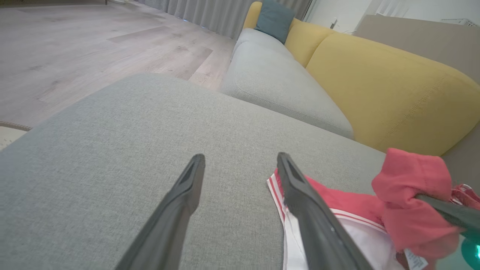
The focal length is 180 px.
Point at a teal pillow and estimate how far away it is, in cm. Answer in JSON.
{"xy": [275, 18], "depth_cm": 237.6}
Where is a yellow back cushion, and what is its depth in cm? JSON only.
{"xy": [405, 98], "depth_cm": 62.9}
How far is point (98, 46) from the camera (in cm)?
126.0
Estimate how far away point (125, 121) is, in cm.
27.7
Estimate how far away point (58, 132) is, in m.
0.23
